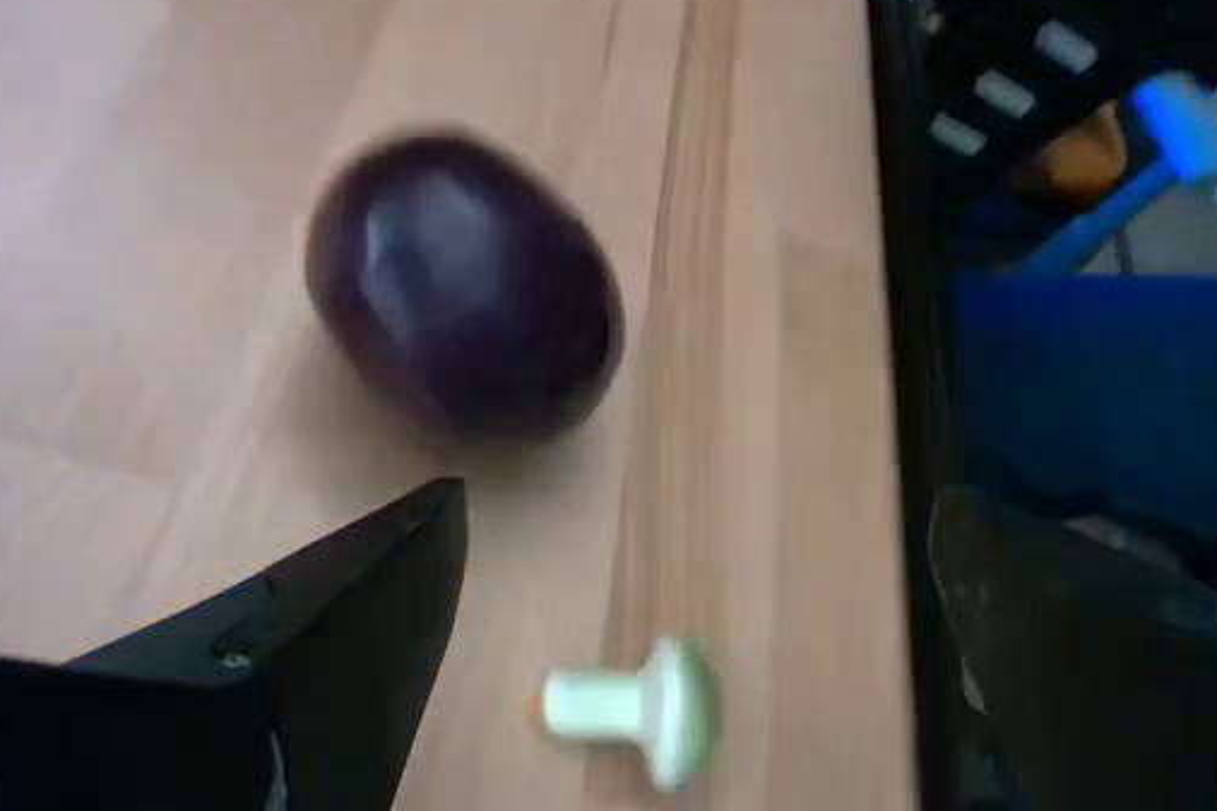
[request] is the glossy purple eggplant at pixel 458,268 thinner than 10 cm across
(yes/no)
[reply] yes
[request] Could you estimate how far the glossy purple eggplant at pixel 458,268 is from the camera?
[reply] Maybe 5.6 in.
